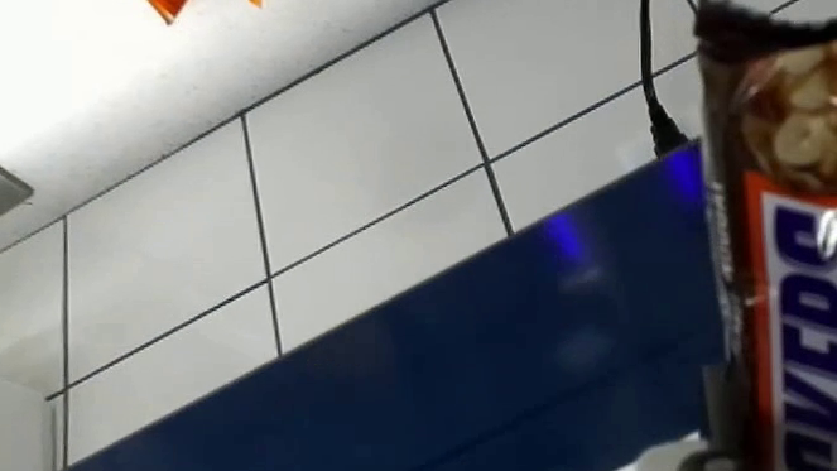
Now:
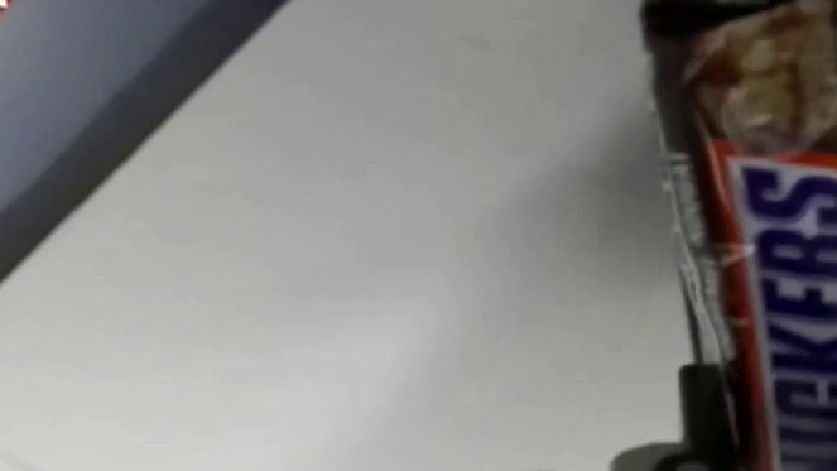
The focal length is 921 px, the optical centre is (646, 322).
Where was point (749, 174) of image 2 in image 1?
moved
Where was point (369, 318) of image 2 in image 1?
out of view
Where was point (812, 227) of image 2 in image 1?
moved
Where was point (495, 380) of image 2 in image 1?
out of view
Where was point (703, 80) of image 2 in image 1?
moved
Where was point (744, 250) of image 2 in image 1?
moved
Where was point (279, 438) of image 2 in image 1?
out of view
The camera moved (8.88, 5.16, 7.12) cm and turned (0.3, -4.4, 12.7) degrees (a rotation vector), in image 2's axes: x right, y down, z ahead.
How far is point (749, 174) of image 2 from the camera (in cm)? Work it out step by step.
Same point in image 1: it moved, so can't triangulate
Estimated depth ~ 13.1 cm
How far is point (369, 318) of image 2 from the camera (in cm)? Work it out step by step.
Same point in image 1: out of view, so can't triangulate
Estimated depth ~ 16.5 cm
